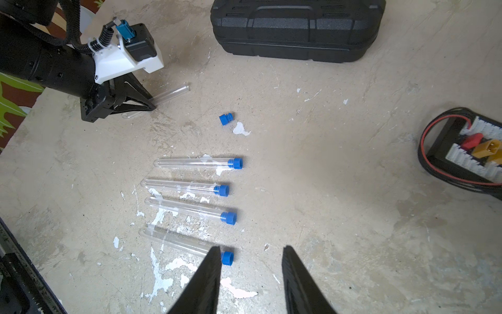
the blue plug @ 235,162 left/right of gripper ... left
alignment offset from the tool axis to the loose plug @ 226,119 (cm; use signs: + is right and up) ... -4, +1
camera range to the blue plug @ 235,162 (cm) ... 26
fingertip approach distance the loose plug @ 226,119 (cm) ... 22
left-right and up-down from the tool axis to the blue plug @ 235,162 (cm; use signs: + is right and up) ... -2, -4
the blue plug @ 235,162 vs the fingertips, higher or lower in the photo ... higher
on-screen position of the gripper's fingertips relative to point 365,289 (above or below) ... above
